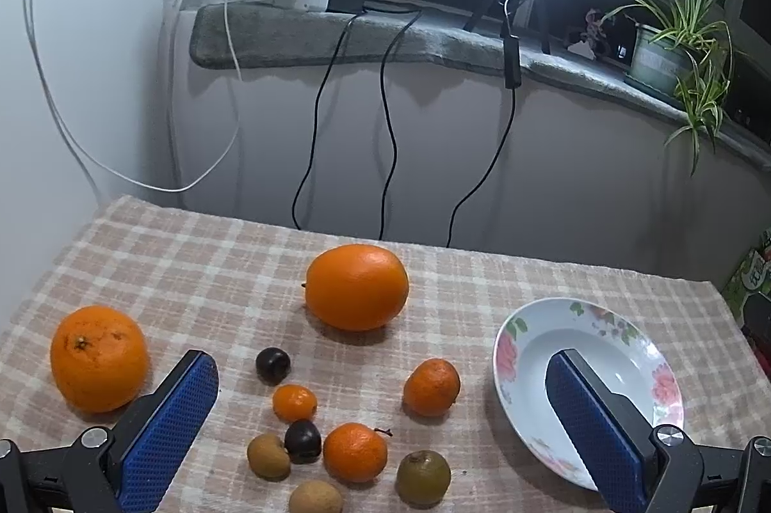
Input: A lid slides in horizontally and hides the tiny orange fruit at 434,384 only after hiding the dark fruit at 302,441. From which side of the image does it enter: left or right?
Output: Left.
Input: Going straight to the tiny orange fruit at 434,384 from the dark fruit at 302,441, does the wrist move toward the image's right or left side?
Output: Right.
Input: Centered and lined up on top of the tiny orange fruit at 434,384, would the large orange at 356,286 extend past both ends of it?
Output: Yes.
